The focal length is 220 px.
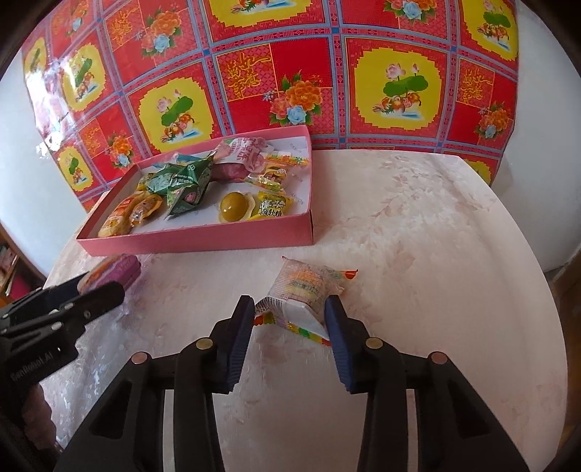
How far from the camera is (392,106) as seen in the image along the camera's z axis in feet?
0.713

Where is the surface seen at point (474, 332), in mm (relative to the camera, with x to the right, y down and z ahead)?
(117, 57, 99)

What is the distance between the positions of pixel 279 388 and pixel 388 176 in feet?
0.701

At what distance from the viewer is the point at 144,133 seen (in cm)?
25.4

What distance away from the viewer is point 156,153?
0.282 metres

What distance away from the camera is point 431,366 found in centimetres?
6.1

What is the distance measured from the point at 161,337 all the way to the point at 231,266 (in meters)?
0.076

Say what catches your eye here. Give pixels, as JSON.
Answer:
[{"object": "clear packet", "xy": [303, 291]}]

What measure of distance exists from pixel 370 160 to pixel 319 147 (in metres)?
0.075

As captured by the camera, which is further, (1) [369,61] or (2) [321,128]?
(2) [321,128]

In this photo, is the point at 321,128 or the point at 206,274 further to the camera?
the point at 321,128

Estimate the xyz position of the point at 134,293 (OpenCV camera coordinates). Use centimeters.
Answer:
(-13.8, 4.4, 15.8)

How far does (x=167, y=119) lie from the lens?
24.2cm

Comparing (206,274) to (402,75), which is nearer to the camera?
(206,274)

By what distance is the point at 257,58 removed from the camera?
0.187 m

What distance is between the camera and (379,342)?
0.076 meters

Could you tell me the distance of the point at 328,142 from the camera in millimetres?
270

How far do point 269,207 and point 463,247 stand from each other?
6.32 inches
